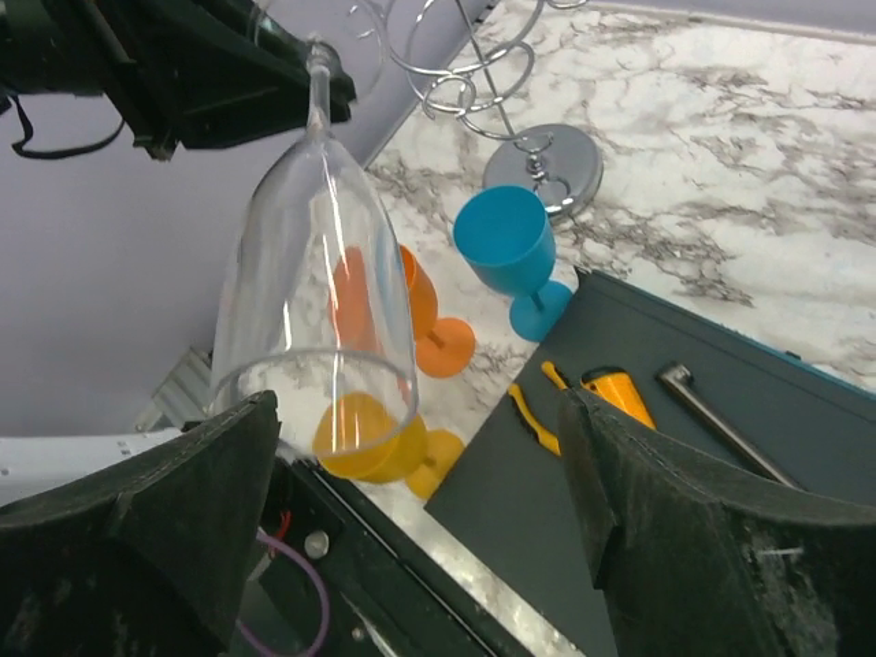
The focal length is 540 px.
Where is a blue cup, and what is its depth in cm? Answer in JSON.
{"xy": [503, 236], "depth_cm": 51.2}
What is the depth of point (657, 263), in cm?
56.2
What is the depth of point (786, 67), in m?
0.595
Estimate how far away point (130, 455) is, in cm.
46.3
